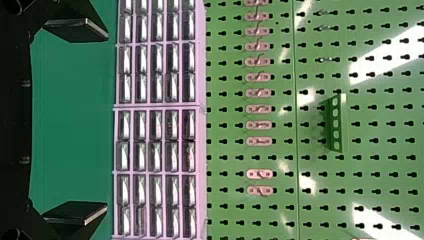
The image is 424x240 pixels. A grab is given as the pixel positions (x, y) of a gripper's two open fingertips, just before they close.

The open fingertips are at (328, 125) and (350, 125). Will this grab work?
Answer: Yes

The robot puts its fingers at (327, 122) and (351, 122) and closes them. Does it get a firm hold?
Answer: Yes

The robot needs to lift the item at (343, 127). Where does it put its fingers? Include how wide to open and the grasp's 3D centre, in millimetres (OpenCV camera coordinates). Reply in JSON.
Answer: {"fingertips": [[326, 124], [351, 128]], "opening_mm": 70, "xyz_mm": [359, 13, 611]}

